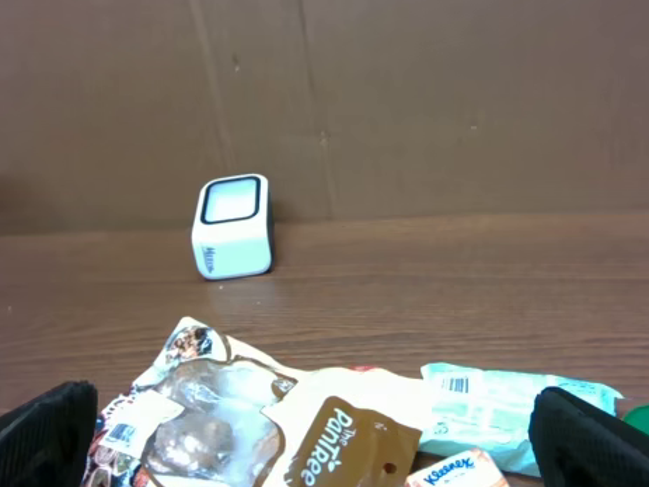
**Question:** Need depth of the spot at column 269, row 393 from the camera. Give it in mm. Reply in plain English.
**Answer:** The spot at column 269, row 393 is at a depth of 343 mm.

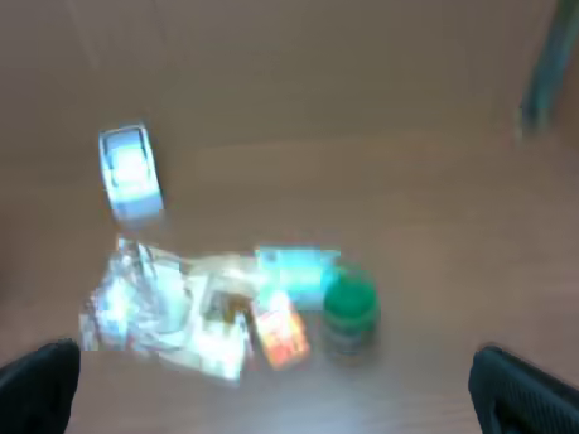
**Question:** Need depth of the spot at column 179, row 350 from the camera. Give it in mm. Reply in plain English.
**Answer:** The spot at column 179, row 350 is at a depth of 535 mm.

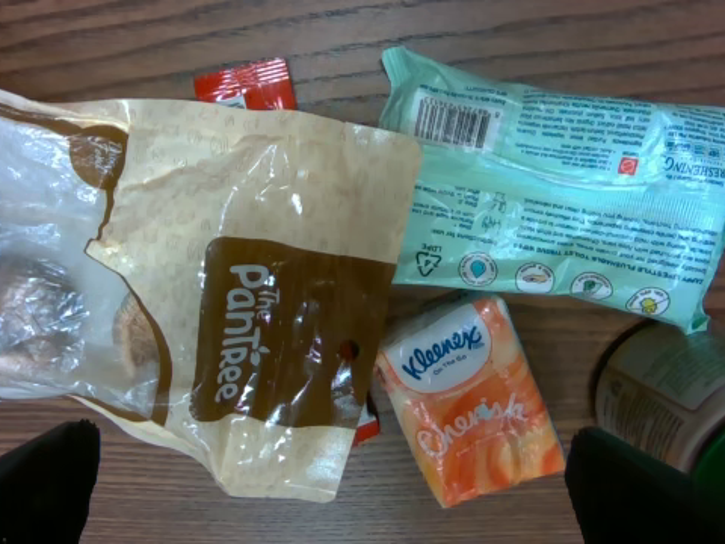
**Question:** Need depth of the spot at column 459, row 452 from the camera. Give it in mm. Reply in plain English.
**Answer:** The spot at column 459, row 452 is at a depth of 188 mm.

